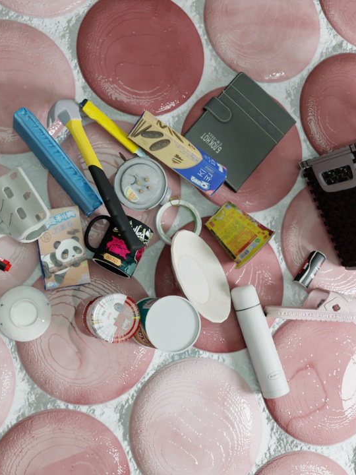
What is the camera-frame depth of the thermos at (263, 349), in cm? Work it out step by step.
Edge pixels: (240, 286), (277, 398)
Actual span across the line of sight: about 23.3 cm
Apparent span = sqrt((277 - 240)^2 + (398 - 286)^2) = 118 px
Focal length: about 600 px
Depth = focal length * actual span / apparent span = 600 * 23.3 / 118 = 118.5 cm
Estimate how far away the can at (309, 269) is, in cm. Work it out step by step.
Edge pixels: (320, 251), (299, 285)
Actual span across the line of sight: about 8.1 cm
Apparent span = sqrt((320 - 299)^2 + (285 - 251)^2) = 40 px
Depth = focal length * actual span / apparent span = 600 * 8.1 / 40 = 121.5 cm
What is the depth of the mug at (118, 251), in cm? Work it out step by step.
Edge pixels: (86, 227), (142, 255)
Actual span across the line of sight: about 11.9 cm
Apparent span = sqrt((142 - 86)^2 + (255 - 227)^2) = 63 px
Depth = focal length * actual span / apparent span = 600 * 11.9 / 63 = 113.3 cm
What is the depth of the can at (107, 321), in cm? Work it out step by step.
Edge pixels: (83, 318), (140, 318)
Actual span across the line of sight: about 10.4 cm
Apparent span = 140 - 83 = 57 px
Depth = focal length * actual span / apparent span = 600 * 10.4 / 57 = 109.5 cm
